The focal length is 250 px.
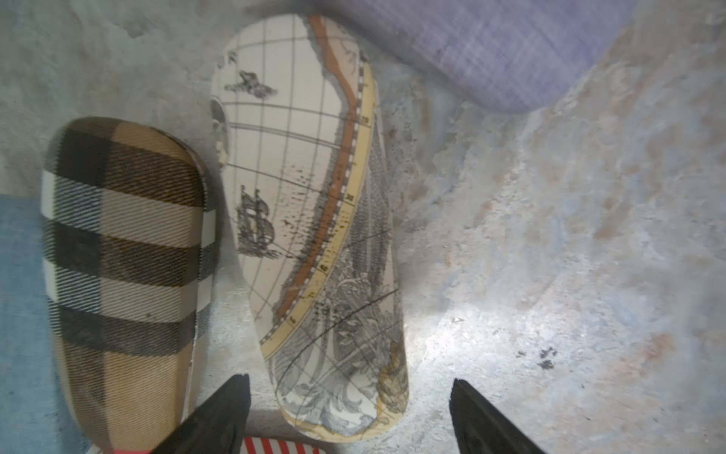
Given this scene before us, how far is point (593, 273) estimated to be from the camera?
0.110 metres

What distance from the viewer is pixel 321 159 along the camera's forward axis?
0.078 m

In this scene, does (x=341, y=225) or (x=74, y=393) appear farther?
(x=74, y=393)

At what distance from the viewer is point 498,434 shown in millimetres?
66

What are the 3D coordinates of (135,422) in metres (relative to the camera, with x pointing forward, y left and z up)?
(0.122, 0.105, -0.083)

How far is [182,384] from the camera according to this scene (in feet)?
0.410

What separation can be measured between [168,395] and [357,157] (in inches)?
5.45

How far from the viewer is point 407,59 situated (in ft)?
0.315

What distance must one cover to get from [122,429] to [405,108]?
0.628ft

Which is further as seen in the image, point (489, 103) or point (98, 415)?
point (98, 415)

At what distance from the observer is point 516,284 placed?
11.5 cm

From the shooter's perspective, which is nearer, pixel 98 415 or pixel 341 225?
pixel 341 225

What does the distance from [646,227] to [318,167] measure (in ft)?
0.439

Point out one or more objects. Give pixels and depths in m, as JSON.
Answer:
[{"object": "plaid case", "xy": [126, 255], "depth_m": 0.097}, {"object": "lilac case", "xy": [490, 51], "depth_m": 0.081}, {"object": "map-print case", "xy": [307, 196], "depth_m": 0.079}]

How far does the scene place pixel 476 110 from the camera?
101 mm

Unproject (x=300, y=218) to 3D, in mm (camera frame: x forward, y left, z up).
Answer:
(81, 17, 6)

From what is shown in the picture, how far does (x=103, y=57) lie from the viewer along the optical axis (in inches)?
4.55

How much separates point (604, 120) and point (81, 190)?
19.6 cm
